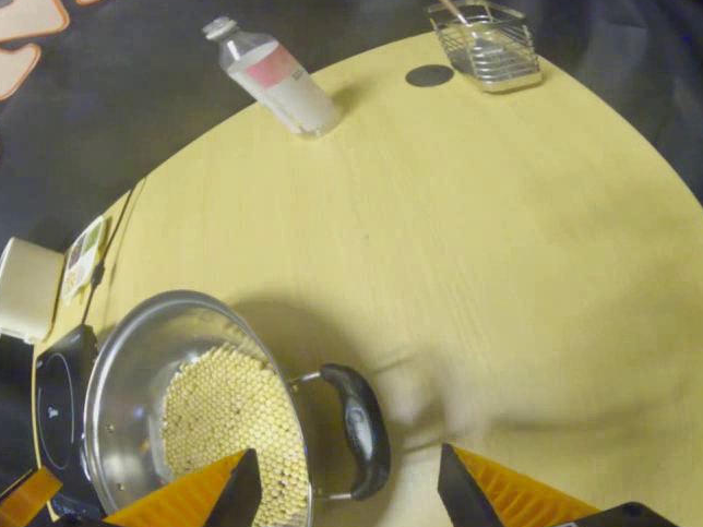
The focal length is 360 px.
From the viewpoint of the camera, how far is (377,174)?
305mm

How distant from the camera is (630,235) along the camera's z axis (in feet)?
0.612

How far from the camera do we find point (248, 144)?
429 mm

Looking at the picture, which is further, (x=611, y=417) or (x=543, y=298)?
(x=543, y=298)

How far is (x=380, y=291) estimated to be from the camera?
0.253 metres

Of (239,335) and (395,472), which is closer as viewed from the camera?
(395,472)

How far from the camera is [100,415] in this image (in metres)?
0.255

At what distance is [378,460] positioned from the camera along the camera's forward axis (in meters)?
0.134

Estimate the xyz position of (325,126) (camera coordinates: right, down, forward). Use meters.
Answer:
(-0.027, -0.173, 0.359)

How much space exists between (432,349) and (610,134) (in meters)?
0.262

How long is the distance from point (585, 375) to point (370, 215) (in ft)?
0.688

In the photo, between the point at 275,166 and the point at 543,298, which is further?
the point at 275,166

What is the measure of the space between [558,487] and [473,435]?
71 millimetres

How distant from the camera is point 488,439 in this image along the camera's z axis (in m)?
0.176

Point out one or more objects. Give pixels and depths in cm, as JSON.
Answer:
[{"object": "pot", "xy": [130, 395], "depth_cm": 27.4}, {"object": "cooktop", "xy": [57, 411], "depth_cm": 33.2}]

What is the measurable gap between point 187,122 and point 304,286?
0.413 m

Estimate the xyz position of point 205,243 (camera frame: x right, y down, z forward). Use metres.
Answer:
(-0.164, -0.029, 0.372)

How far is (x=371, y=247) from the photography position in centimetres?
27.3
